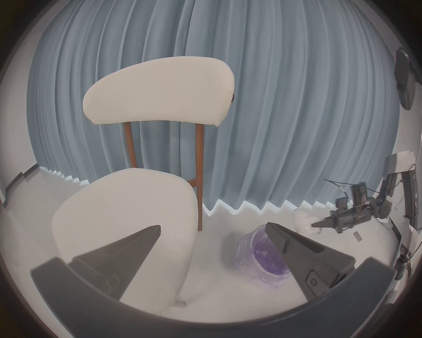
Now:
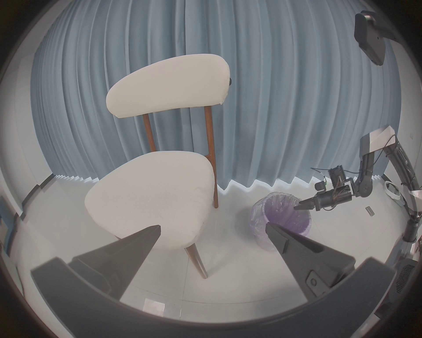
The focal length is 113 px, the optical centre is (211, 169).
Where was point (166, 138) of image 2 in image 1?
[151, 149]
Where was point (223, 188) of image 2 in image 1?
[209, 209]
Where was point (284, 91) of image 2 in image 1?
[286, 113]
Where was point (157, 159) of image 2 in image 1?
[133, 180]
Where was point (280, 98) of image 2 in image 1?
[282, 119]
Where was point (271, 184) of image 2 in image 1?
[260, 207]
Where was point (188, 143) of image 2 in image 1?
[175, 159]
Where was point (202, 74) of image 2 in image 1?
[198, 83]
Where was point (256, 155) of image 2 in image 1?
[248, 178]
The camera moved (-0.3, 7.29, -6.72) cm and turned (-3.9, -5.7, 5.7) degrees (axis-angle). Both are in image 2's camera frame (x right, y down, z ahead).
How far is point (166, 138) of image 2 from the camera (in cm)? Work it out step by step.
Same point in image 1: (151, 149)
Lens distortion: too large to triangulate
Depth by eye ≈ 67.2 cm
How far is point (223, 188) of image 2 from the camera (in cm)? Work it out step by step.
Same point in image 1: (209, 209)
Lens distortion: small
Corrected for the turn = (209, 209) rotated by (3.9, 5.7, -5.7) degrees = (224, 200)
Disparity in y = 200 − 188 = 12 px
Pixels from centre = 200 − 169 = 31 px
Depth = (focal length × move down − pixels from centre × move ahead) / disparity = (113 × 7.29 − 31 × (-6.72)) / 12 = (823.77 − (-208.32)) / 12 = 1032.09 / 12 = 86.0 cm
